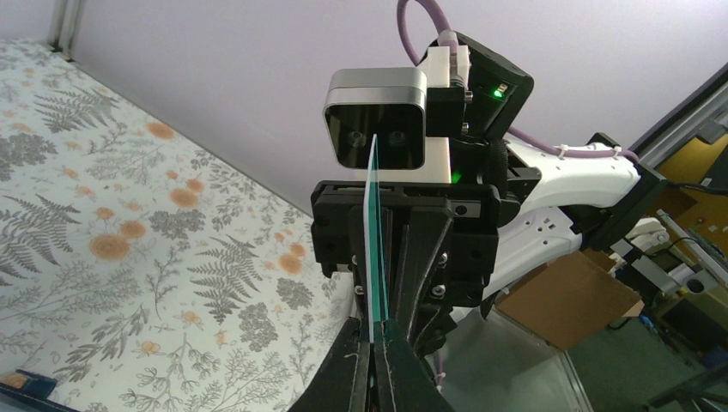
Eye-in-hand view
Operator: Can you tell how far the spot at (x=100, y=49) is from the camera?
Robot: I'd estimate 711 millimeters.
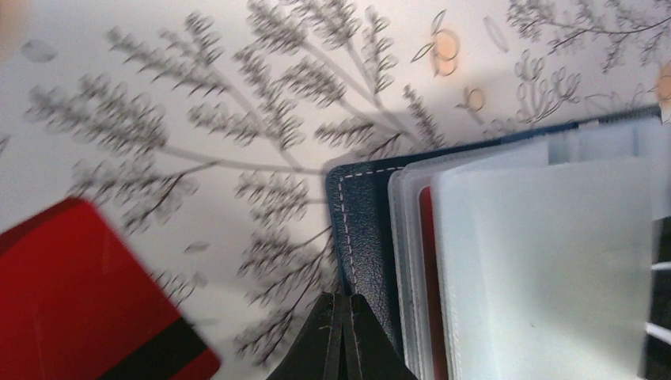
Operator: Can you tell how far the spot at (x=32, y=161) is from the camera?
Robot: I'd estimate 69 millimeters.
